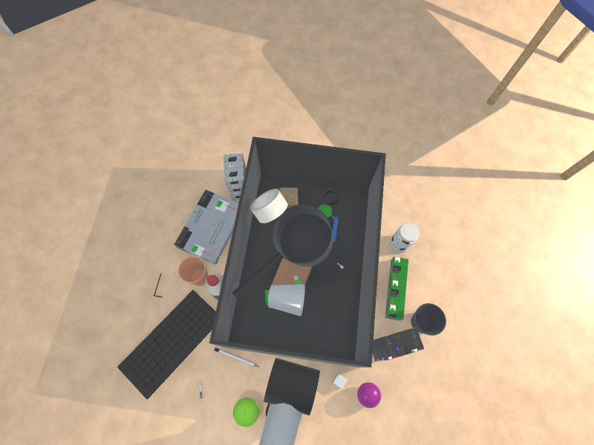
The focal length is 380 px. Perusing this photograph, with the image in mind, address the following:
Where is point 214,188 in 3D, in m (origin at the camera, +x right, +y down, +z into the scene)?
(-0.288, -0.120, 1.337)

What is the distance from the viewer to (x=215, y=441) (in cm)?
106.4

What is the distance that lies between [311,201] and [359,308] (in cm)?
39.3

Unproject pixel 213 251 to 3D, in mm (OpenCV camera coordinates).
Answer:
(-267, 91, 1227)

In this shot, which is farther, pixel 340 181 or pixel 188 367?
pixel 340 181

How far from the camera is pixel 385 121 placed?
4.729ft

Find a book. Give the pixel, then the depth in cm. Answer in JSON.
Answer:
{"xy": [209, 227], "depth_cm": 125.5}

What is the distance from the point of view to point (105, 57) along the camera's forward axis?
1536 millimetres

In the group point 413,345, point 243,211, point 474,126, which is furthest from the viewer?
point 474,126

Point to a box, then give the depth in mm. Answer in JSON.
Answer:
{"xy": [397, 345], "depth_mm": 987}

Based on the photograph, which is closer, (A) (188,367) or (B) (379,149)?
(A) (188,367)

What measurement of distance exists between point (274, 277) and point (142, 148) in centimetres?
67.5

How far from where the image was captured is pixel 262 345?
1151 millimetres

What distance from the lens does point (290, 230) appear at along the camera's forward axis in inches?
46.43

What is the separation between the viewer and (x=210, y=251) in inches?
48.27

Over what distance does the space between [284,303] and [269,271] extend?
18.8cm

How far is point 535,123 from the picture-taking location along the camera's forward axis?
56.87 inches

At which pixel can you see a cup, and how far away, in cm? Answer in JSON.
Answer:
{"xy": [429, 320], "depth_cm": 118.2}

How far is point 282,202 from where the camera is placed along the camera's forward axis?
109.5 centimetres

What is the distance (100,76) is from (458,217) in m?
1.44
